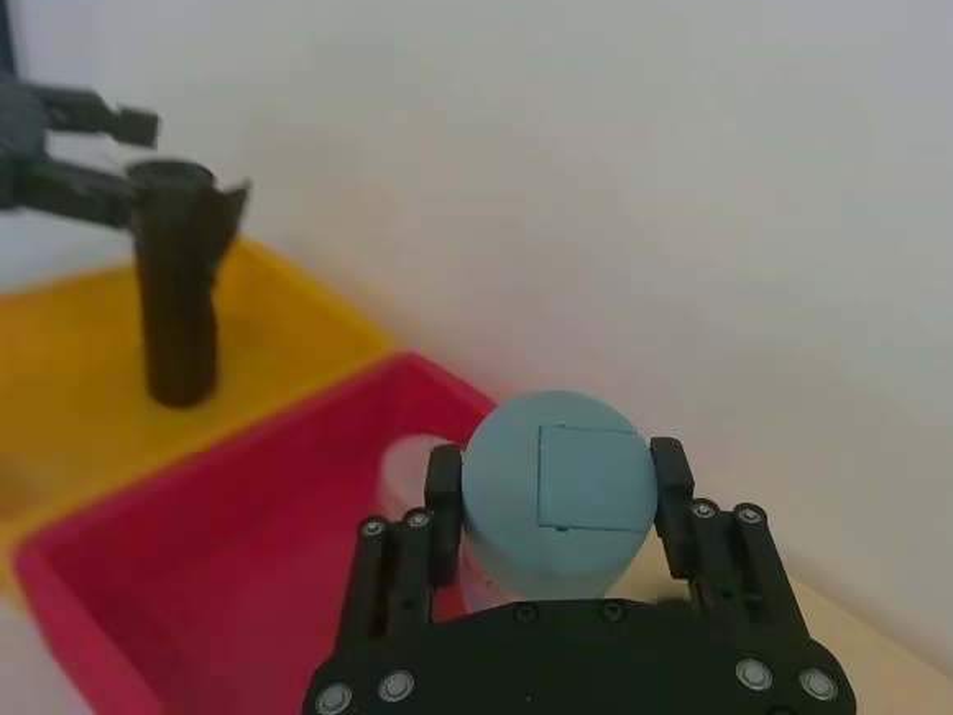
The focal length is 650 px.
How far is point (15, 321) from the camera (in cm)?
40.6
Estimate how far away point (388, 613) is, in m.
0.124
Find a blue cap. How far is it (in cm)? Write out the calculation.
Pixel: (554, 484)
Opposite edges: (464, 499), (656, 490)
Size in the image = sqrt((656 - 464)^2 + (499 - 490)^2) = 192 px
Actual size ≈ 4.6 cm
Distance from the camera = focal length * actual size / size in the image = 650 * 4.6 / 192 = 15.6 cm
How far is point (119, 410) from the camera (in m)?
0.424
